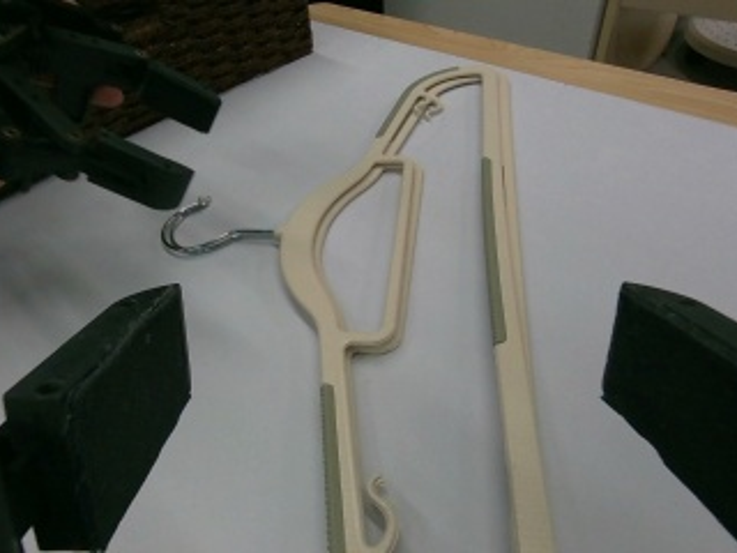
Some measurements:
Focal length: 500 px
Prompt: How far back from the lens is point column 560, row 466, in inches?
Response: 7.4 inches

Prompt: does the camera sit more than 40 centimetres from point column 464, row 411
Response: No

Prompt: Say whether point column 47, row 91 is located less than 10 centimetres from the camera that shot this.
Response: No

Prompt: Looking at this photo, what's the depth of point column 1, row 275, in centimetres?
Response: 29.2 centimetres

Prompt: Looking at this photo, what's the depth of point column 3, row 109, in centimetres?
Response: 19.0 centimetres

